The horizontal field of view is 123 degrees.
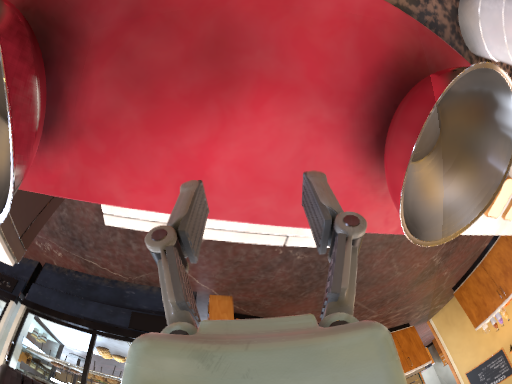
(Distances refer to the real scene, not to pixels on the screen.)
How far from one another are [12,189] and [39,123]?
2.26 inches

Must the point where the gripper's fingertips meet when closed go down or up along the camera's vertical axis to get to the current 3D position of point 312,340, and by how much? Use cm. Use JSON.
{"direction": "down", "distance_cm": 2.8}

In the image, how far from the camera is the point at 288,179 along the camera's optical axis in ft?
0.822

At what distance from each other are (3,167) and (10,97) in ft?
0.505

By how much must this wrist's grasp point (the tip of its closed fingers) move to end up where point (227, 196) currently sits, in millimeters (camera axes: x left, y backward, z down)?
(30, -117, -2)

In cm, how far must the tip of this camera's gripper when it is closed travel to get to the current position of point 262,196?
12.2

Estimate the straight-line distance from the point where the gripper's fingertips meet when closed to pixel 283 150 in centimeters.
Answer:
11.1

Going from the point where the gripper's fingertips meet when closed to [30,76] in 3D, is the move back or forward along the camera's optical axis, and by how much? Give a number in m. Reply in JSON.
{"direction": "back", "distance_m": 0.038}

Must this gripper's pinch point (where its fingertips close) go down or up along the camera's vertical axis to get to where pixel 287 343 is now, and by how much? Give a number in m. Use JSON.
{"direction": "down", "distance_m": 0.029}

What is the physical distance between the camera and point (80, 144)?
19.9cm

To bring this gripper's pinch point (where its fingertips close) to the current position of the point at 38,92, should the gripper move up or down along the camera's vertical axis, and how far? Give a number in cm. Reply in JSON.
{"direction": "up", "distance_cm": 8.0}

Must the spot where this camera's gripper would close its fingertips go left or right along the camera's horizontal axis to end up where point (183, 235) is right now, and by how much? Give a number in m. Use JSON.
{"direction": "left", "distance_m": 0.032}

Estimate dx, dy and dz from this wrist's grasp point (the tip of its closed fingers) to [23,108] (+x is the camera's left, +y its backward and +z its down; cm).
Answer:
(15.4, 3.8, -6.2)

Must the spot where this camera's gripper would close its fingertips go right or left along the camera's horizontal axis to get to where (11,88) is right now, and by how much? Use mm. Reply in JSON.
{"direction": "left", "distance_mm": 148}

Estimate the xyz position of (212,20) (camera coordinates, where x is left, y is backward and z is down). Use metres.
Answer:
(0.036, -0.160, -0.142)

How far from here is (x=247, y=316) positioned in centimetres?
211.4

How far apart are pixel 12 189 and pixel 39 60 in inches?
3.89

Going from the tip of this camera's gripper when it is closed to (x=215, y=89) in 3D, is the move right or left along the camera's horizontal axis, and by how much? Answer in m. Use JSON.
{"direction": "left", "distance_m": 0.034}

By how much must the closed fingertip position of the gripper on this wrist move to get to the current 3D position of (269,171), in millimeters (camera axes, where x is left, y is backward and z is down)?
(-15, -107, -27)

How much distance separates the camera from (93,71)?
164 mm
